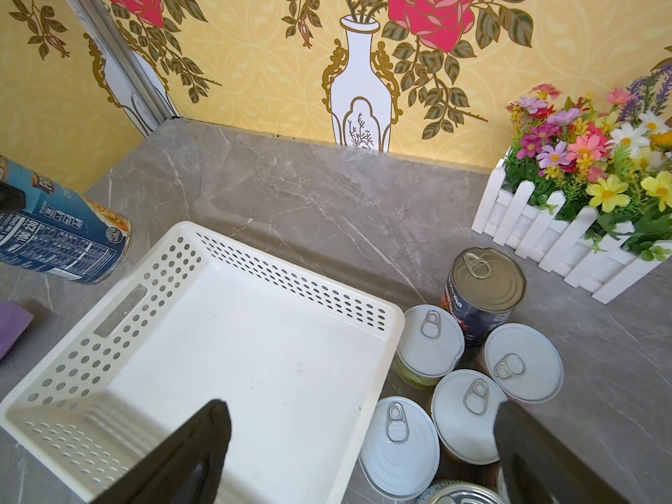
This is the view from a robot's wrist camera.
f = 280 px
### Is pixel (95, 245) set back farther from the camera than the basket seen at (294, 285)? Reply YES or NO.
NO

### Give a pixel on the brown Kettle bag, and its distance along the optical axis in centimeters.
no brown Kettle bag in this image

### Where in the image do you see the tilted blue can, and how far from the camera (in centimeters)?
(53, 234), 27.9 cm

